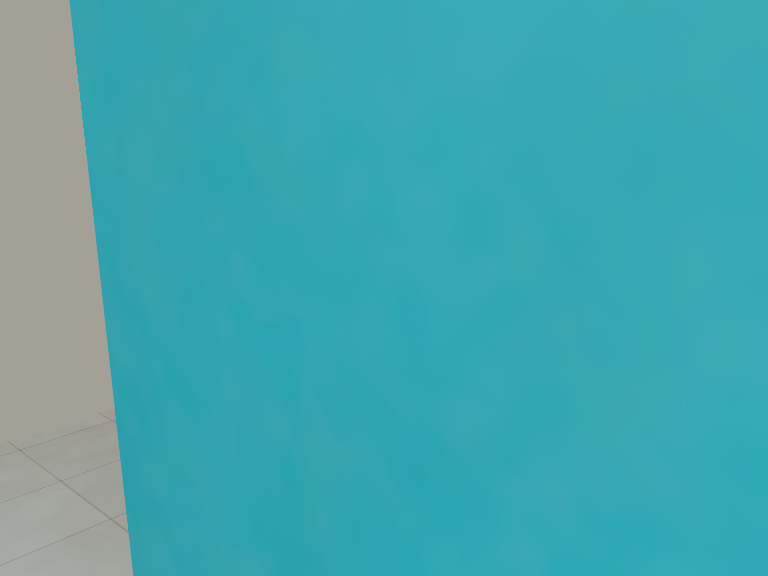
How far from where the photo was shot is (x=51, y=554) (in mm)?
1724

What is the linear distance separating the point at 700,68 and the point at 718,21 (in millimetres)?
14

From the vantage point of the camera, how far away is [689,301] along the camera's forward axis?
248mm

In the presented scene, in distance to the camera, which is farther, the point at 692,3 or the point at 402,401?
the point at 402,401

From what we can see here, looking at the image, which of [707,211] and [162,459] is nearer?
[707,211]

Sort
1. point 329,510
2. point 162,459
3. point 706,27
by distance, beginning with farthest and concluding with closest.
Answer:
point 162,459, point 329,510, point 706,27

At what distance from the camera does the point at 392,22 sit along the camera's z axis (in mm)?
316

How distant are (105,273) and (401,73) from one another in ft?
1.088

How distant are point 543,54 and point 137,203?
12.80 inches

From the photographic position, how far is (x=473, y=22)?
28.8cm

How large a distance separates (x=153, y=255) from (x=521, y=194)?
0.299 m

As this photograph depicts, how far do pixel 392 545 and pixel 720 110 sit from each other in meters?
0.261

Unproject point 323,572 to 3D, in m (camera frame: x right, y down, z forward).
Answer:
(-0.035, 0.165, 0.426)

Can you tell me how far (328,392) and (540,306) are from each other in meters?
0.146

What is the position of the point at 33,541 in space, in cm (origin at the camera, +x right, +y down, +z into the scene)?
(-85.1, 61.6, 178.0)

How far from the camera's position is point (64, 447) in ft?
7.520

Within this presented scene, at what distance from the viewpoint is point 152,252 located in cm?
49.8

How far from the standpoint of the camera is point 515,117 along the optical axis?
0.926 feet

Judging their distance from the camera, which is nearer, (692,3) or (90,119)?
(692,3)

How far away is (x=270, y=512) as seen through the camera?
454mm

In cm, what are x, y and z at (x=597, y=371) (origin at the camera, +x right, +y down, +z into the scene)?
(8.1, 3.2, 27.7)

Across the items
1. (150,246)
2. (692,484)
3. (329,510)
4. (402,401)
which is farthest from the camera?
(150,246)

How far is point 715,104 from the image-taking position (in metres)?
0.231
